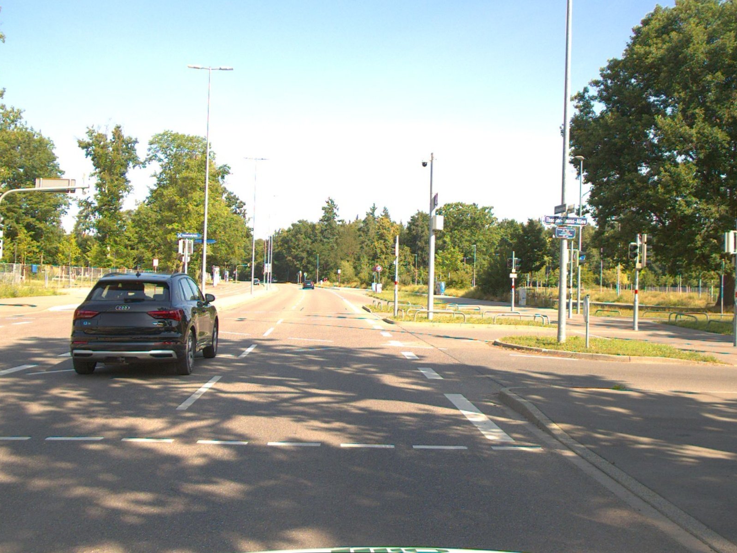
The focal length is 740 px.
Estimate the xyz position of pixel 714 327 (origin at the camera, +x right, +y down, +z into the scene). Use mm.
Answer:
(13251, 1878, 28884)

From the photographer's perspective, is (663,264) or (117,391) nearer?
(117,391)

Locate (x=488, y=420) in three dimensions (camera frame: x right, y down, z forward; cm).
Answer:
(134, 154, 836)

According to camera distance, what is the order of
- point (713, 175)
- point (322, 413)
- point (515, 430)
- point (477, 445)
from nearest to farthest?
point (477, 445), point (515, 430), point (322, 413), point (713, 175)

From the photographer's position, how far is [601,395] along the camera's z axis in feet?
32.2

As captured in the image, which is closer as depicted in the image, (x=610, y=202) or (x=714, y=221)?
(x=714, y=221)

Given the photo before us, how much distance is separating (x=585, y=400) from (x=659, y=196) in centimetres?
3729

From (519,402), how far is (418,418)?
1600mm

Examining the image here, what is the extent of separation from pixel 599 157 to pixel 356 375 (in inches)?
1665

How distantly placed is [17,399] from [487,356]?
30.8ft

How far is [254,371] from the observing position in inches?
479

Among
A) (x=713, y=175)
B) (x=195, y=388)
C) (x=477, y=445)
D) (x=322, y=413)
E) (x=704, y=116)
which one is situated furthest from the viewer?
(x=713, y=175)

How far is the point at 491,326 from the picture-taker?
2658 centimetres

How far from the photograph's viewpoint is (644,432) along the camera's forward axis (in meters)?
7.65

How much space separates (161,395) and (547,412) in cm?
487

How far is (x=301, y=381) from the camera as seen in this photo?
11.2 m

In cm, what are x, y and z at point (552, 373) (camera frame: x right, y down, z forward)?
(319, 160, 1300)

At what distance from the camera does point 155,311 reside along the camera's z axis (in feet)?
34.5

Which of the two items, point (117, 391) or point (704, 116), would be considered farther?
point (704, 116)

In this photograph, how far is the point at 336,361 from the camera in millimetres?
14109

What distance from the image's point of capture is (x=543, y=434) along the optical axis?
7.66 meters

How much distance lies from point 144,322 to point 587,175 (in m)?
43.1

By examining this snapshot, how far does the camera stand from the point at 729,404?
9.43m
